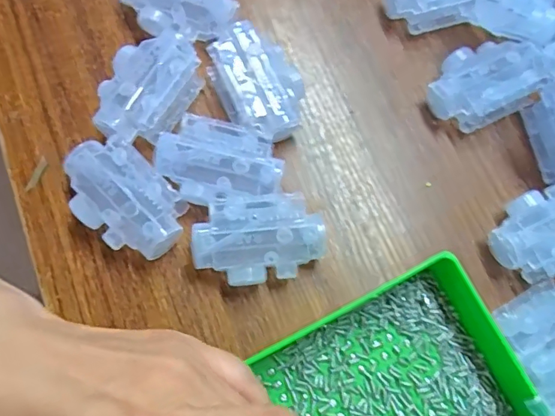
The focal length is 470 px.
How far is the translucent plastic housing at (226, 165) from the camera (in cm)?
26.6
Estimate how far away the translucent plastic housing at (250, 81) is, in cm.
28.0
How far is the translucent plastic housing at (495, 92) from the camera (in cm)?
29.1
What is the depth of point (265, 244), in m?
0.24
